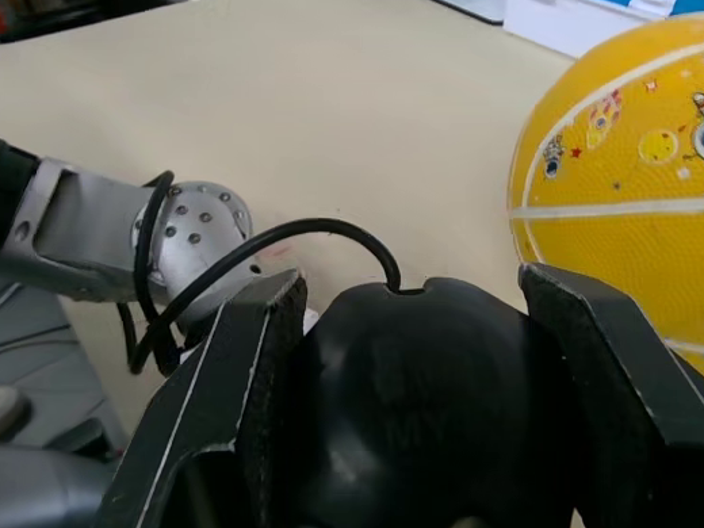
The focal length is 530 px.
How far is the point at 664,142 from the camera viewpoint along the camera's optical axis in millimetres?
205

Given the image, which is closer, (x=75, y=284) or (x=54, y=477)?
(x=75, y=284)

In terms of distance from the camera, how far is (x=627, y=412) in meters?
0.061

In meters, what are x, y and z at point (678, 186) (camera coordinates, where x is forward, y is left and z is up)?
(0.202, -0.127, 0.030)

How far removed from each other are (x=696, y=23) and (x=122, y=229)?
0.277 metres

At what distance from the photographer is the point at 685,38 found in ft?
0.716

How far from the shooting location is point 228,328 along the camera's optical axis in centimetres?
7.4

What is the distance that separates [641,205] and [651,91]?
1.87 inches

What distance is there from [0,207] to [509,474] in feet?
0.788

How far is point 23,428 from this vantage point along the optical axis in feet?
3.466

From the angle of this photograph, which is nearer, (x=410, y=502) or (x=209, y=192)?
(x=410, y=502)

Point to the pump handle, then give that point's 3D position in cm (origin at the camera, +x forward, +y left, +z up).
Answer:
[423,404], at (7.0, -0.9, -1.8)

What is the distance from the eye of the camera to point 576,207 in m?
0.229

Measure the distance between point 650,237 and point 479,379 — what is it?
175mm

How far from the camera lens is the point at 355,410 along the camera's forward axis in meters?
0.070

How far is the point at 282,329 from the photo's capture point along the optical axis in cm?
8.2

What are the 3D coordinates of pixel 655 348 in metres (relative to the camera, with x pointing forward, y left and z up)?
(0.065, -0.038, -0.011)

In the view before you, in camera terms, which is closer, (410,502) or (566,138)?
(410,502)
